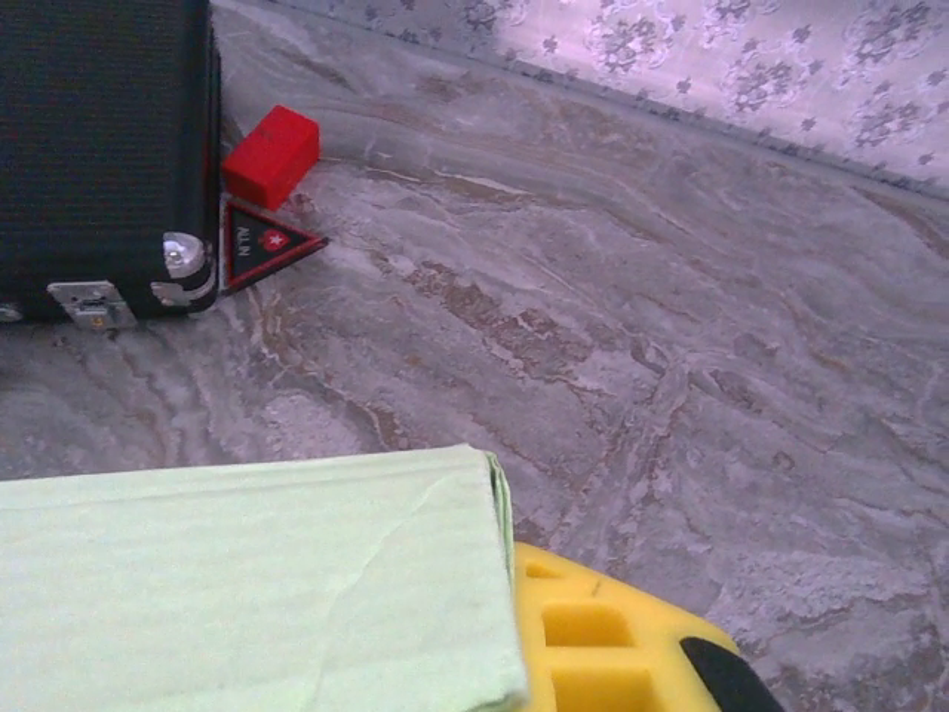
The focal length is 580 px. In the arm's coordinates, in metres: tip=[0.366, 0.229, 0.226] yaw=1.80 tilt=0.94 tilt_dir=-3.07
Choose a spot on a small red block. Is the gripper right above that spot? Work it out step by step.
Small red block: pixel (278, 152)
Where the gripper would land: (398, 633)
Error right in the picture: about -0.084 m
Error up in the picture: about 0.256 m
Picture right, in the arm's axes = (cos(yaw), sin(yaw)) = (cos(1.80), sin(1.80)) = (-0.227, 0.974)
Picture up, in the arm's axes = (-sin(yaw), cos(yaw)) = (-0.974, -0.227)
Move = error right * picture right + error up * picture up = -0.084 * (-0.227, 0.974) + 0.256 * (-0.974, -0.227) = (-0.230, -0.140) m
Goal = tip + move = (0.366, 0.229) + (-0.230, -0.140) = (0.136, 0.089) m
Length of the move = sqrt((-0.230)^2 + (-0.140)^2) = 0.269 m
Lined up (within 0.02 m)? 0.269 >= 0.02, so no
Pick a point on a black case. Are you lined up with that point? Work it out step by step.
Black case: pixel (110, 82)
Where the gripper would land: (398, 633)
Error right in the picture: about -0.161 m
Error up in the picture: about 0.250 m
Picture right, in the arm's axes = (cos(yaw), sin(yaw)) = (cos(1.80), sin(1.80)) = (-0.227, 0.974)
Picture up, in the arm's axes = (-sin(yaw), cos(yaw)) = (-0.974, -0.227)
Move = error right * picture right + error up * picture up = -0.161 * (-0.227, 0.974) + 0.250 * (-0.974, -0.227) = (-0.207, -0.214) m
Goal = tip + move = (0.366, 0.229) + (-0.207, -0.214) = (0.159, 0.015) m
Length of the move = sqrt((-0.207)^2 + (-0.214)^2) = 0.298 m
Lined up (within 0.02 m)? 0.298 >= 0.02, so no
